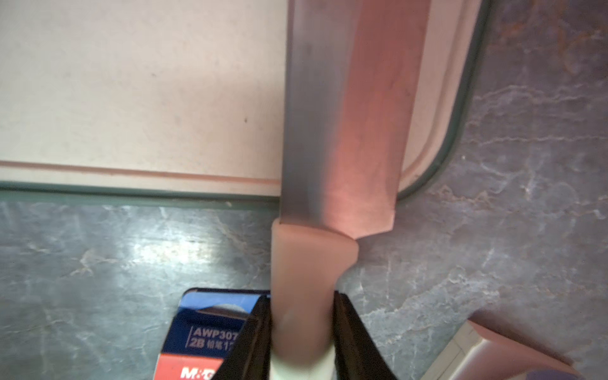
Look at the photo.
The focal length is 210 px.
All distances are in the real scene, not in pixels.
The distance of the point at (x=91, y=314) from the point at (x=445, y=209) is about 0.173 meters.
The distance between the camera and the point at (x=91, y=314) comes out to 0.094 meters.
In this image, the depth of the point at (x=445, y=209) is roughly 0.108 meters.
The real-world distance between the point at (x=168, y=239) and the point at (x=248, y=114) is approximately 0.061 meters.
